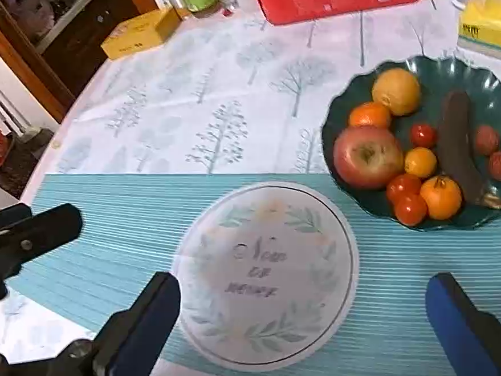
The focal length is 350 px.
1. Which half of the frame is the better place to drop a tool that must not touch the part of the green plate at 499,107, left or right?
(a) left
(b) right
a
2. Where would the red apple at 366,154 land, top or bottom, once the image is given a quarter-turn clockwise?
(a) top
(b) bottom
b
